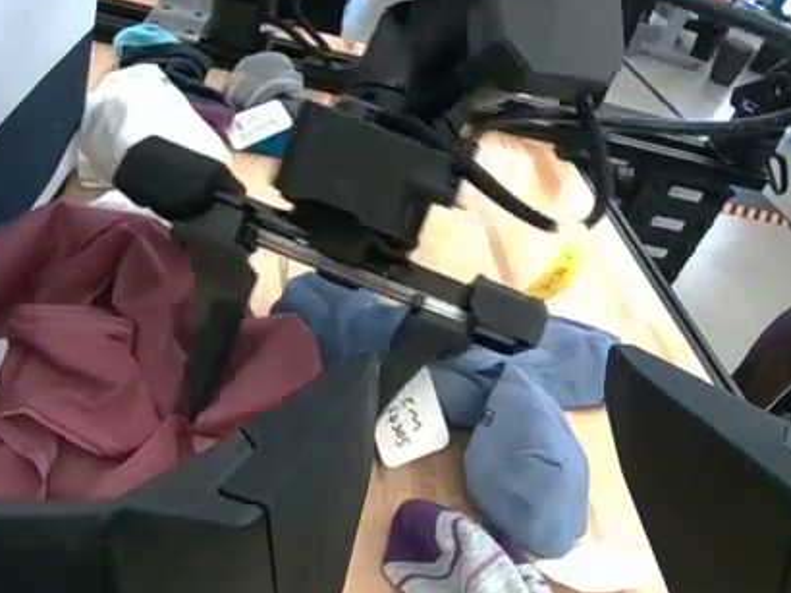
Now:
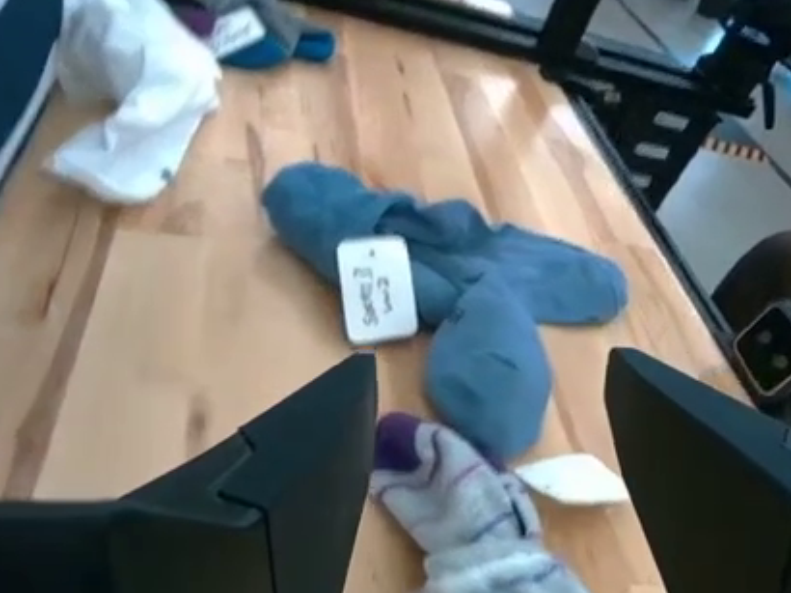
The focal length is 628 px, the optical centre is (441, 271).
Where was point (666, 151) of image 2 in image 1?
[682, 223]
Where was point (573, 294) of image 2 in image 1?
[585, 374]
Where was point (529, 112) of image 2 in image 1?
[545, 191]
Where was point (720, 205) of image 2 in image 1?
[741, 270]
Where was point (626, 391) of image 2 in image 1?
on the gripper
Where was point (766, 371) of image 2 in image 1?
hidden
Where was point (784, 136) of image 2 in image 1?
out of view
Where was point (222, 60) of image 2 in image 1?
[252, 149]
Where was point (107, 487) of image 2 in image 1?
hidden
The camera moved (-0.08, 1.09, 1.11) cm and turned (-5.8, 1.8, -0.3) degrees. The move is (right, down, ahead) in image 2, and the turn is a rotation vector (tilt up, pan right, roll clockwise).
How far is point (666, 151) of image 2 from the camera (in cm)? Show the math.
In image 1: (682, 223)
Lens distortion: small
Corrected for the turn = (682, 223) rotated by (5.8, -1.8, 0.3) degrees = (663, 160)
Parallax in y = 160 - 151 = 9 px, too small to triangulate
Depth by eye: about 77.5 cm
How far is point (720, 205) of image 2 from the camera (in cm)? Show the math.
In image 1: (741, 270)
Lens distortion: small
Corrected for the turn = (741, 270) rotated by (5.8, -1.8, 0.3) degrees = (719, 208)
Parallax in y = 208 - 205 = 3 px, too small to triangulate
Depth by eye: about 235.6 cm
